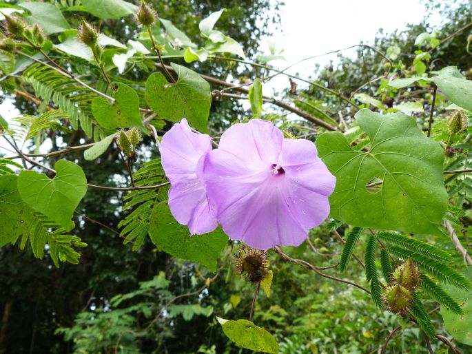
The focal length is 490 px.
please estimate depth for the spiky seed pod at (251, 263)
[a] 192 mm [b] 404 mm [c] 278 mm
c
Order the fern-like leaf at (142, 203) and point (414, 169) by distance to the camera: which is closest?
[a] the fern-like leaf at (142, 203) [b] point (414, 169)
b
From the camera, how far is the purple flower at (266, 185)?
[a] 141 mm [b] 246 mm
b
depth of the green leaf at (391, 167)
[a] 488 mm [b] 246 mm [c] 968 mm
b
What's the distance from my viewpoint to point (100, 110)?
[a] 330 mm [b] 686 mm [c] 76 mm [d] 159 mm
a
